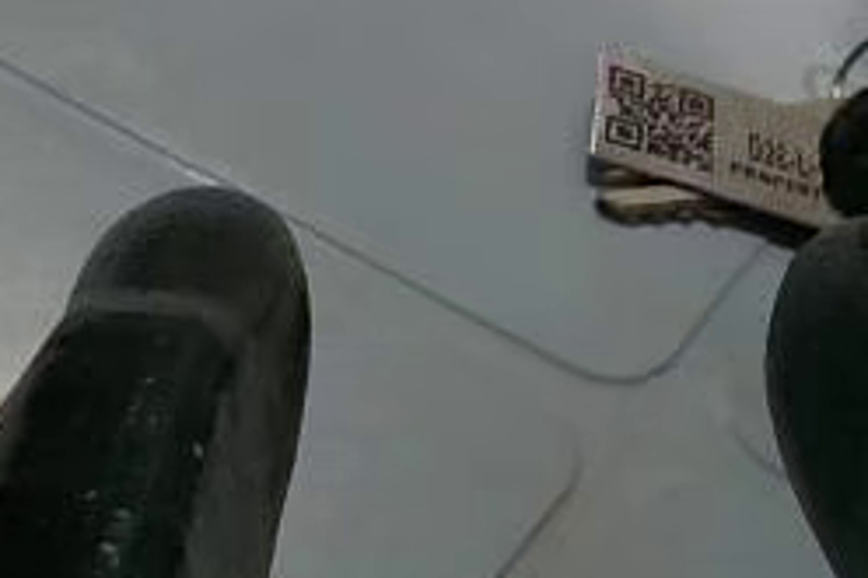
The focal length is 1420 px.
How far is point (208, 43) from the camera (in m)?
0.177
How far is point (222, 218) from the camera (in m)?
0.095
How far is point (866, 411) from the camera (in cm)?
8.6
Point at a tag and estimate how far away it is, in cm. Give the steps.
Position in the image: (733, 145)
Opposite edges: (594, 112), (816, 163)
Size in pixels = √((816 - 594)² + (163 - 112)²) = 228 px
Actual size ≈ 3.1 cm
Depth = focal length · actual size / size in pixels = 1420 · 3.1 / 228 = 19.3 cm
